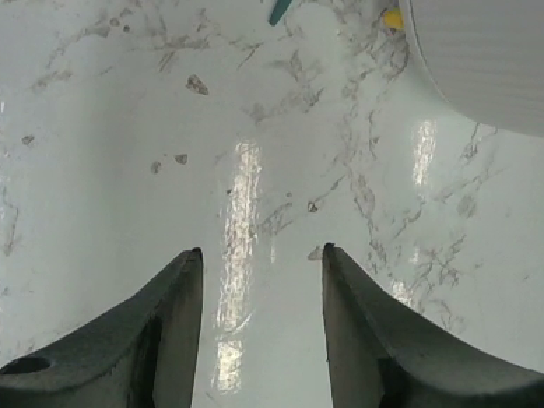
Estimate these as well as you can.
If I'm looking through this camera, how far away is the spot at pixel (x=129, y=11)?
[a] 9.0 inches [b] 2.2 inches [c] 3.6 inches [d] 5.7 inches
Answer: [a] 9.0 inches
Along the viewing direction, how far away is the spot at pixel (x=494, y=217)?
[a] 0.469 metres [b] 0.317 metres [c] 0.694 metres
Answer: [b] 0.317 metres
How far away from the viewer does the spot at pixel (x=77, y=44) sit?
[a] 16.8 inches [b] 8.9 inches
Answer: [b] 8.9 inches
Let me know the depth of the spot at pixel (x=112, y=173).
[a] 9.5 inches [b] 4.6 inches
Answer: [a] 9.5 inches
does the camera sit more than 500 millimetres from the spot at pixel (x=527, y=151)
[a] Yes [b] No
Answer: [b] No
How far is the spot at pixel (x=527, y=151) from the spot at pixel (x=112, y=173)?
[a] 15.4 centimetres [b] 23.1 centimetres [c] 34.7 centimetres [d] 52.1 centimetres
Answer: [b] 23.1 centimetres
